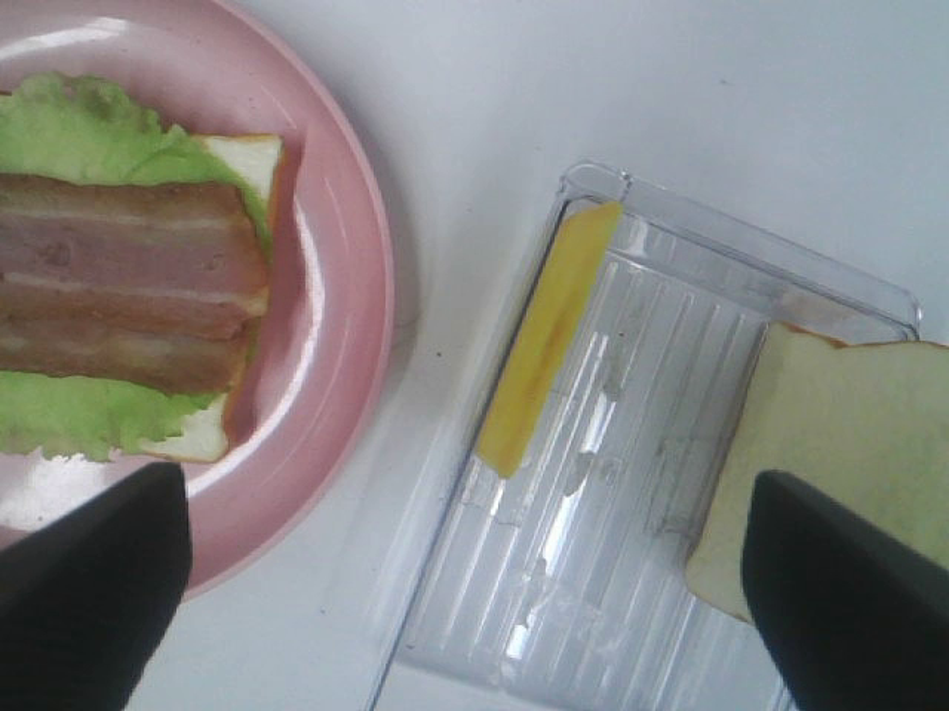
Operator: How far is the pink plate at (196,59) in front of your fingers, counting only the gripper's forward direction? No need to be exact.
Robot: 0.17 m
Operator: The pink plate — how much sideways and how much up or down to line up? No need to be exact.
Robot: left: 0.09 m; up: 0.07 m
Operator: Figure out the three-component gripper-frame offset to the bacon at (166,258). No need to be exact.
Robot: left: 0.09 m; up: 0.01 m; forward: 0.12 m
